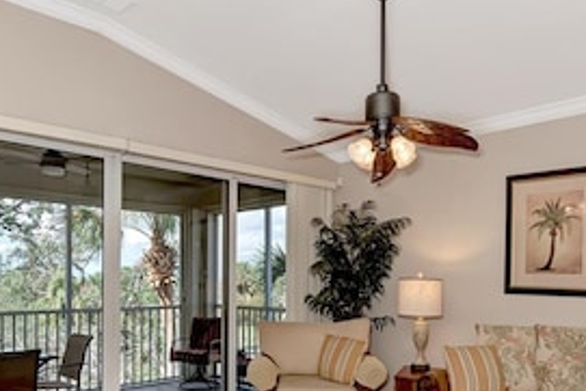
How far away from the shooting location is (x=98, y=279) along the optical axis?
13.6ft

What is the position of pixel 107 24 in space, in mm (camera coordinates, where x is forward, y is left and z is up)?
(4223, 1318, 1164)

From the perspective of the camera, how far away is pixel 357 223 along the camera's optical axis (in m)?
5.38

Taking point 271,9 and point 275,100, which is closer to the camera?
point 271,9

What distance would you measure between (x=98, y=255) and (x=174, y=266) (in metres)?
0.76

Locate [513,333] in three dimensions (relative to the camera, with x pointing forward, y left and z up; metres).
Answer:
(4.09, -1.60, -1.03)

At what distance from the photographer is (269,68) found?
4.57 meters

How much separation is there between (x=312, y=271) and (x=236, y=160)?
1.28 meters

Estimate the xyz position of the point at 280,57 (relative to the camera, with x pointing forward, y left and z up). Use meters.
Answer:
(4.41, 0.10, 0.98)

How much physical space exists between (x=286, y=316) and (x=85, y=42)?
292 centimetres

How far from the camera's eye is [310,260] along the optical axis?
5.52m

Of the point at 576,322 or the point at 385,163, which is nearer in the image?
the point at 385,163

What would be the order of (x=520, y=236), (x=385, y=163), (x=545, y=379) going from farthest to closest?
1. (x=520, y=236)
2. (x=545, y=379)
3. (x=385, y=163)

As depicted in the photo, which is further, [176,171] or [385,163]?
[176,171]

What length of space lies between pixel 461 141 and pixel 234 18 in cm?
183

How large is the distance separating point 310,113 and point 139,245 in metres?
1.85

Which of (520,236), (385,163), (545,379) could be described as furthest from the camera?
(520,236)

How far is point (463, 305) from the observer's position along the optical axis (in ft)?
15.6

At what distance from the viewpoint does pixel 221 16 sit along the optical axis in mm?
4028

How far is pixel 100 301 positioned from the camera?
13.6ft

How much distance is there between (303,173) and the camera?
548cm

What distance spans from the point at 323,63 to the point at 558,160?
190cm

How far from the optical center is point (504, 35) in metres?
3.82
